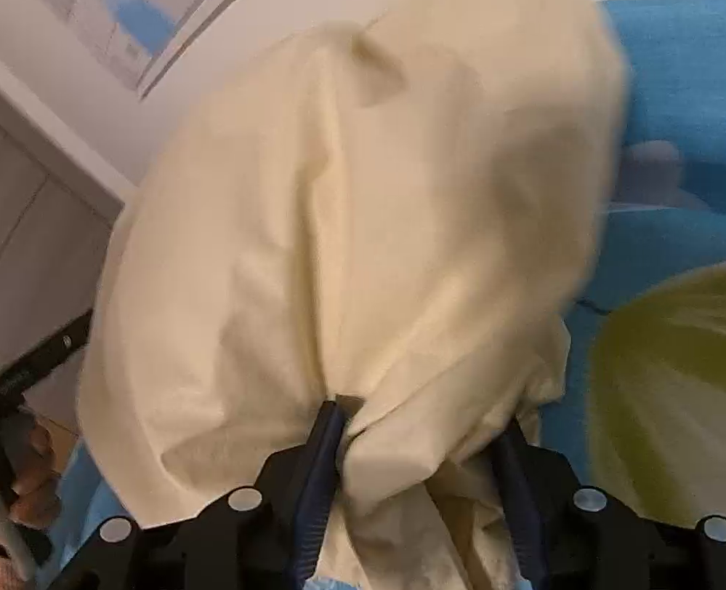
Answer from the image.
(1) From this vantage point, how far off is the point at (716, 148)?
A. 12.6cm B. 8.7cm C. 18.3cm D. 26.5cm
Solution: A
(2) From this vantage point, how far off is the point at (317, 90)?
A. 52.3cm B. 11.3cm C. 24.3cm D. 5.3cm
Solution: B
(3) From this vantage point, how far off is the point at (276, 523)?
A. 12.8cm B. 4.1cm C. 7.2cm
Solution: C
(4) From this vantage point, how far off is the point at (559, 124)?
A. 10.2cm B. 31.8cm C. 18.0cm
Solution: A
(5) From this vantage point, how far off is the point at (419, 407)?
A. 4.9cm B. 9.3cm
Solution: B
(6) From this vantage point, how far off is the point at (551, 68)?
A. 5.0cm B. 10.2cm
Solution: B
